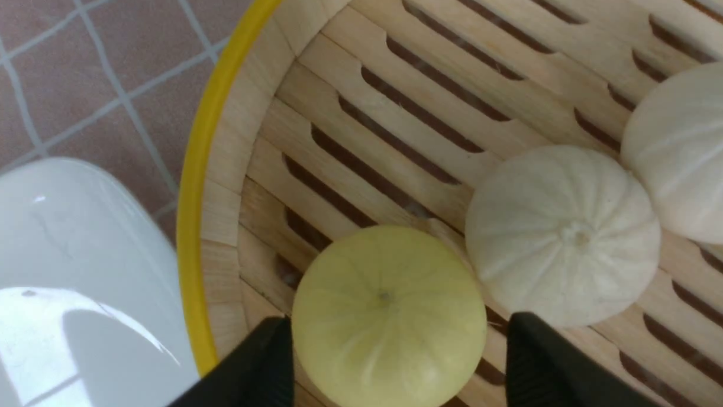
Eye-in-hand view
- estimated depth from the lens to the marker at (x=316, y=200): Not in frame
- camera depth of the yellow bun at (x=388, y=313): 14 centimeters
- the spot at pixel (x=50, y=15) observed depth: 24 centimeters
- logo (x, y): Not visible
